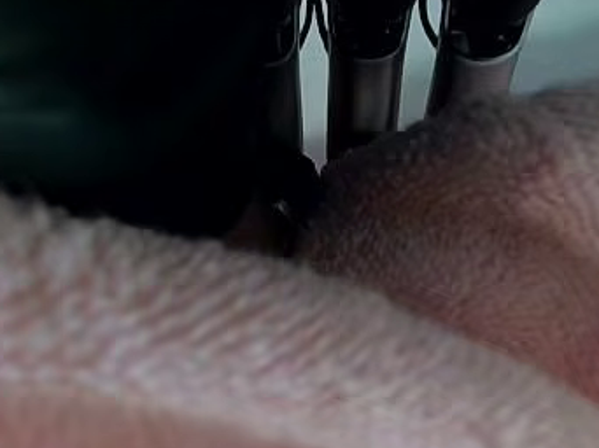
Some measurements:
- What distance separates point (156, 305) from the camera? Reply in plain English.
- Point (156, 305) appears at a camera distance of 0.088 m.
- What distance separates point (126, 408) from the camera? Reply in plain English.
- Point (126, 408) appears at a camera distance of 0.089 m.
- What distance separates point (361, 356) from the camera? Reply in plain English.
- Point (361, 356) appears at a camera distance of 0.083 m.
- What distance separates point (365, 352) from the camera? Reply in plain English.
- Point (365, 352) appears at a camera distance of 0.084 m.
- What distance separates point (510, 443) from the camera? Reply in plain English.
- Point (510, 443) appears at a camera distance of 0.084 m.
